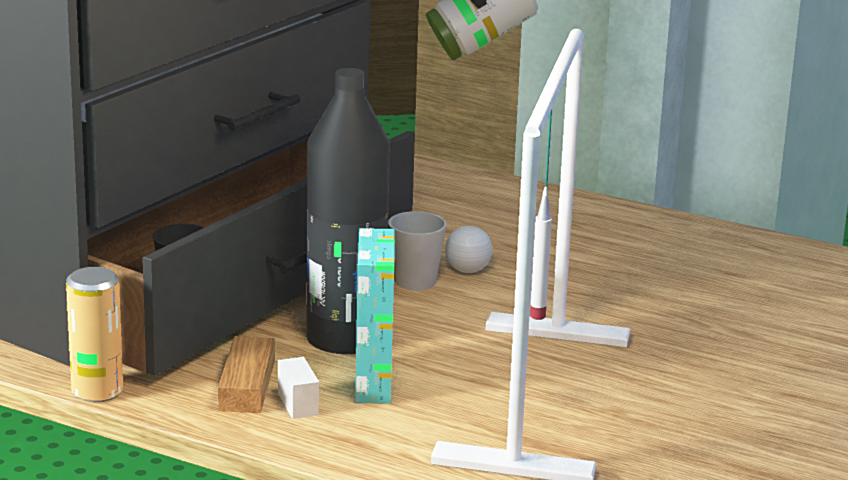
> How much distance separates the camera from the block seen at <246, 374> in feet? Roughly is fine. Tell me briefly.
Depth: 7 ft.
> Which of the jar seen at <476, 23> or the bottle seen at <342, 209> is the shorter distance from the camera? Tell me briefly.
It's the bottle.
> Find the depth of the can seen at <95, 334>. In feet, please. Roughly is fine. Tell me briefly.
It's about 6 ft away.
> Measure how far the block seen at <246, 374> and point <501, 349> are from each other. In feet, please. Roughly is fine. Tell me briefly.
It's about 1 ft.
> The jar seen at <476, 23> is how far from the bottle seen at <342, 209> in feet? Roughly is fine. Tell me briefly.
They're about 2 ft apart.
